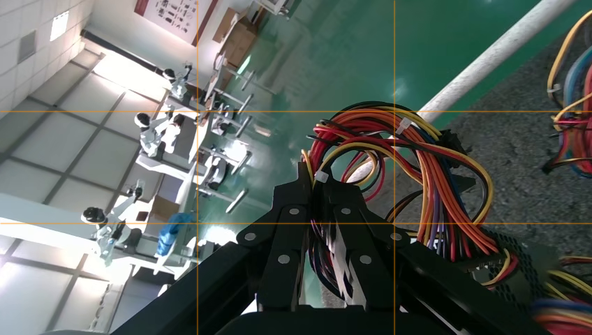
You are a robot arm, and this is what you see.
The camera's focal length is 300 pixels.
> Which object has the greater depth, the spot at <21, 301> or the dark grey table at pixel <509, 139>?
spot at <21, 301>
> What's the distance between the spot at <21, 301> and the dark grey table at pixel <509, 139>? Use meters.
5.85
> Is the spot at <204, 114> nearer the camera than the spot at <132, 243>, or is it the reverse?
spot at <132, 243>
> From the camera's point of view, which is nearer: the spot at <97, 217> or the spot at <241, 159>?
spot at <97, 217>
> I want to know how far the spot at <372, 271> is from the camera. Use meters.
0.09
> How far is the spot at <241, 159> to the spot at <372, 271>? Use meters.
4.27
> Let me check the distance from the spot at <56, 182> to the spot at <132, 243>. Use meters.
3.08
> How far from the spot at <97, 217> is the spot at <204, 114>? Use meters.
2.29
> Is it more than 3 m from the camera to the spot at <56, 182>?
yes
